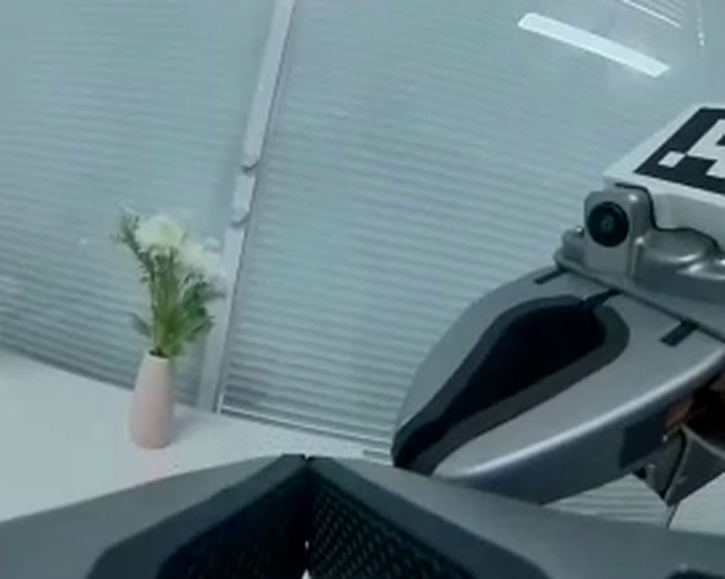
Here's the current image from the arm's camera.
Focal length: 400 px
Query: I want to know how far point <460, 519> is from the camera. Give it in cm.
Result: around 7.3 cm
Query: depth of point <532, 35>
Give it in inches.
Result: around 26.0 in
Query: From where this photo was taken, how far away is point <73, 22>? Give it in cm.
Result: around 57.6 cm
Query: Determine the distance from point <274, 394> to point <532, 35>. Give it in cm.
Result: around 81.5 cm
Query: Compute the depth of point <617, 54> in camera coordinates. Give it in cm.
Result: around 67.8 cm
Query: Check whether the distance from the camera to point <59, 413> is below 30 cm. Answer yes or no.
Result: no
